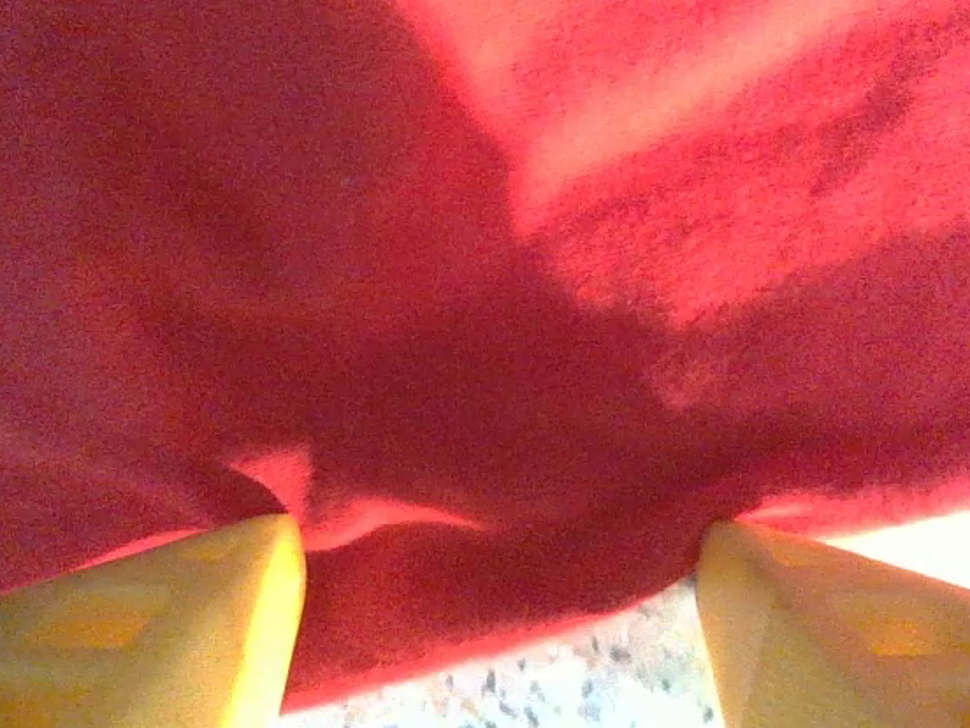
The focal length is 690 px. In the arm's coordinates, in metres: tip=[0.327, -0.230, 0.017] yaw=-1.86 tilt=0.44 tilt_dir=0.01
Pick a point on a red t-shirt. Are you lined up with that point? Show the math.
Red t-shirt: pixel (489, 236)
Where the gripper would land: (503, 539)
Gap right in the image ≈ -0.001 m
Gap up in the image ≈ 0.043 m
Image right, in the arm's axes = (cos(yaw), sin(yaw)) = (cos(-1.86), sin(-1.86)) = (-0.285, -0.958)
Image up, in the arm's axes = (-sin(yaw), cos(yaw)) = (0.958, -0.285)
Move = gap right × image right + gap up × image up = -0.001 × (-0.285, -0.958) + 0.043 × (0.958, -0.285) = (0.041, -0.011) m
New position = tip + move = (0.327, -0.230) + (0.041, -0.011) = (0.368, -0.241) m
Distance to move = √(0.041² + (-0.011)²) = 0.042 m
Lined up (within 0.02 m)? 0.042 ≥ 0.02, so no
